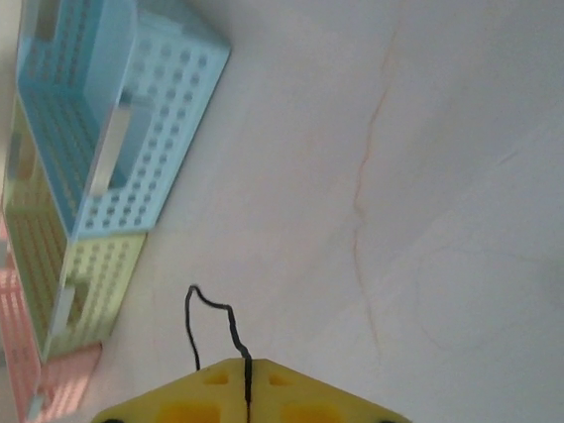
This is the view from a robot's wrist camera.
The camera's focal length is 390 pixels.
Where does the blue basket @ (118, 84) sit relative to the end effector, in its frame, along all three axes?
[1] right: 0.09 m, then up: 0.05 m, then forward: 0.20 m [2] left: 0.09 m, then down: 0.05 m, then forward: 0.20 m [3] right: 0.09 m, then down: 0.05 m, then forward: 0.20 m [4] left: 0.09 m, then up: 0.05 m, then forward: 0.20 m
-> 4
